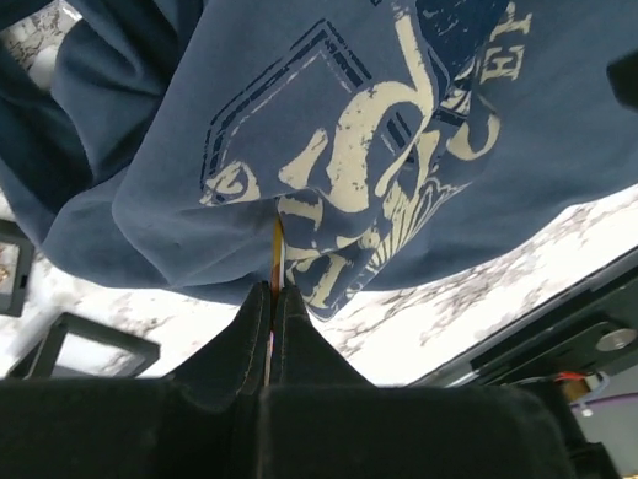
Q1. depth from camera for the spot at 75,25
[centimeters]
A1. approximately 17.0 centimeters

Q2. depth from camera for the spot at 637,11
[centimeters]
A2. approximately 19.7 centimeters

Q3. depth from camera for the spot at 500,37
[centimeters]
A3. approximately 19.7 centimeters

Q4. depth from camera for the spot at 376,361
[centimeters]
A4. approximately 38.3 centimeters

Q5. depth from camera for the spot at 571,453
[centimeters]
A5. approximately 36.0 centimeters

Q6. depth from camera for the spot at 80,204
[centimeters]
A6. approximately 15.9 centimeters

